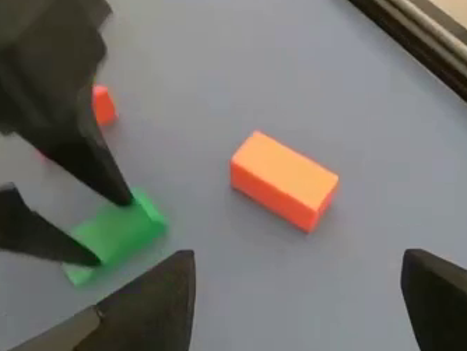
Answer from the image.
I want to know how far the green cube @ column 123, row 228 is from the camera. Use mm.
Maybe 263 mm.
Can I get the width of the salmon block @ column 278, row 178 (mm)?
38 mm
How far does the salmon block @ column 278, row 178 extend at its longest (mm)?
My estimate is 63 mm.
